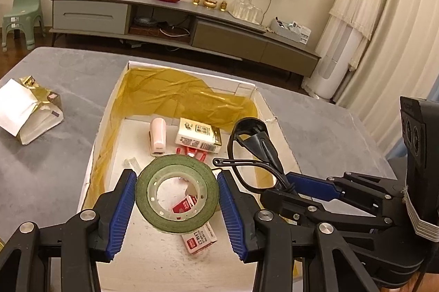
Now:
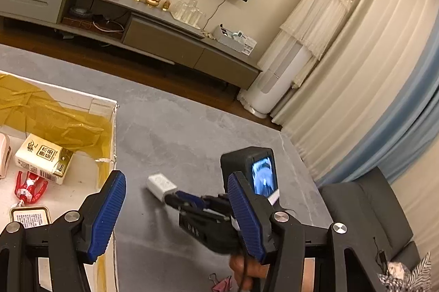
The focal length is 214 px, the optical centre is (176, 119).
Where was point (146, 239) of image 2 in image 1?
hidden
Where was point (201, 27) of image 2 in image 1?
[259, 22]
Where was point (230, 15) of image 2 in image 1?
[282, 7]
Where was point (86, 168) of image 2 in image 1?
[227, 142]
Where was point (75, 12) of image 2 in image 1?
[140, 21]
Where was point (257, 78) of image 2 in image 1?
[317, 64]
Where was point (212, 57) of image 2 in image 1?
[275, 49]
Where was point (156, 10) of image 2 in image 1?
[216, 12]
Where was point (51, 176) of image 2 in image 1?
[211, 147]
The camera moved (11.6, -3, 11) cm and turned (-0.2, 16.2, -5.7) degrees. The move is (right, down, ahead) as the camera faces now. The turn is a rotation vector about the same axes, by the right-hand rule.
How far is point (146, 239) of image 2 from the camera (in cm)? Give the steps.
Same point in image 1: hidden, so can't triangulate
Depth ≈ 26.7 cm
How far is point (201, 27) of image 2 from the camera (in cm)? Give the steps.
Same point in image 1: (259, 22)
Lens distortion: too large to triangulate
Depth ≈ 174.3 cm
